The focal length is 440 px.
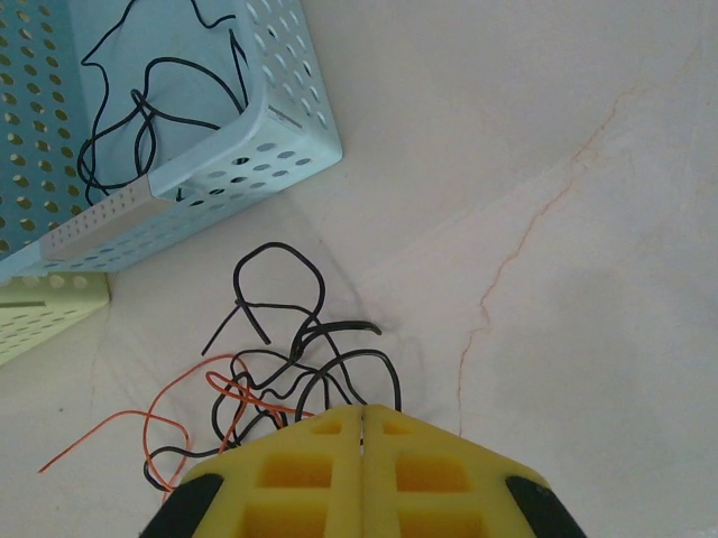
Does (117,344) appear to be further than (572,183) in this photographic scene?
Yes

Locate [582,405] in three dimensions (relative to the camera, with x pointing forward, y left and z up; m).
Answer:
(0.180, -0.093, -0.056)

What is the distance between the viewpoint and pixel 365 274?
0.745 feet

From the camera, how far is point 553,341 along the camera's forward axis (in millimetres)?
187

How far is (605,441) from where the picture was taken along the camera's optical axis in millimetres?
176

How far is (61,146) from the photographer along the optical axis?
304 mm

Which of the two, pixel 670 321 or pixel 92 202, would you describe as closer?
pixel 670 321

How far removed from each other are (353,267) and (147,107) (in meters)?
0.173

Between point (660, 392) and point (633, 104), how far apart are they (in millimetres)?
115

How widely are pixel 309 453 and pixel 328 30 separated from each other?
0.782 ft

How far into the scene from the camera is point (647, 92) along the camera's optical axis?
175 mm

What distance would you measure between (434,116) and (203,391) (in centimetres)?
20.9

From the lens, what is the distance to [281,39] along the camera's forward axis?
0.656ft

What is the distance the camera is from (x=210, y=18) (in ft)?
0.914

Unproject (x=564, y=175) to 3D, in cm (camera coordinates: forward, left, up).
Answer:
(18.8, -8.9, 4.0)

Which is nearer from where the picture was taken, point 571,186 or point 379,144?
point 571,186

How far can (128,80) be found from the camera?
0.310 m
